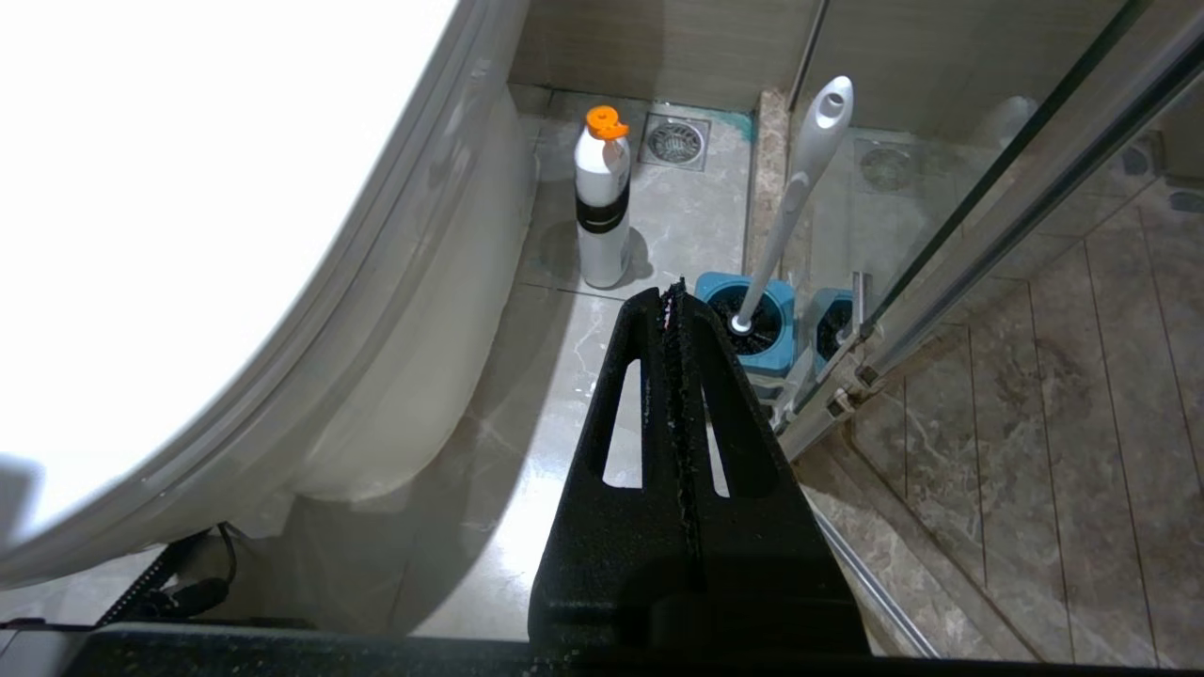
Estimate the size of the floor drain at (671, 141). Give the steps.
Real size ≈ 9.2 cm
Opposite edges: (644, 137), (704, 146)
Apparent size = √((704 − 644)² + (146 − 137)²) = 61 px
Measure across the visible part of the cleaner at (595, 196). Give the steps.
Real size ≈ 5.7 cm
Opposite edges: (576, 197), (629, 196)
Apparent size = √((629 − 576)² + (197 − 196)²) = 53 px
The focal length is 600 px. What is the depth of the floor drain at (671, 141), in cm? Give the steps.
Distance from the camera = focal length × real size ÷ apparent size = 600 × 9.2 ÷ 61 = 90.5 cm
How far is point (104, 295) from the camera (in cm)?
30.1
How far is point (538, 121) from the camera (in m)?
0.928
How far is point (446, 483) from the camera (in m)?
0.698
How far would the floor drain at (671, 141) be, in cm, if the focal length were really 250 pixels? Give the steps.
Distance from the camera = focal length × real size ÷ apparent size = 250 × 9.2 ÷ 61 = 37.7 cm
